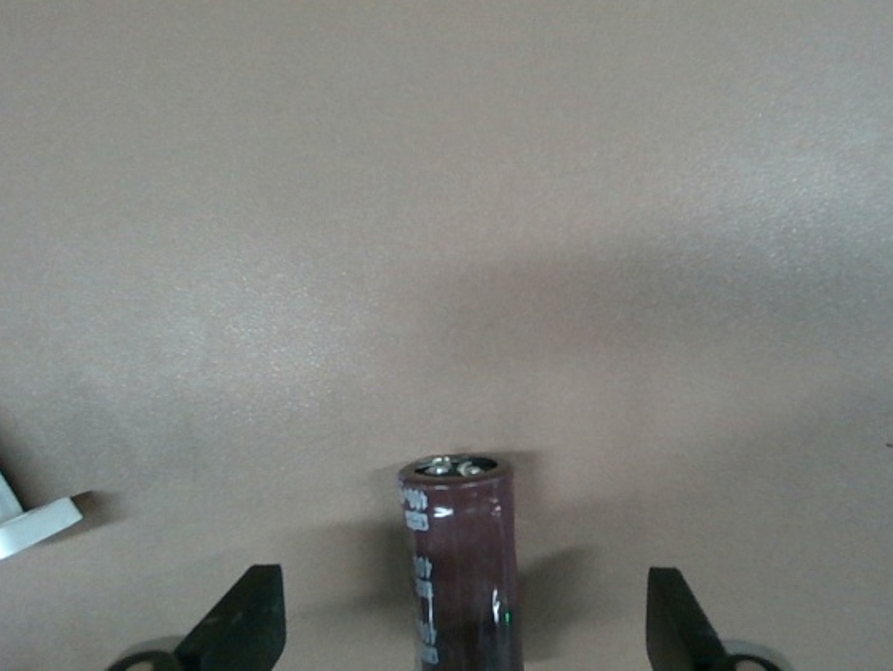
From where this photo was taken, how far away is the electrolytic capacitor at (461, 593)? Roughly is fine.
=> Roughly 6 in
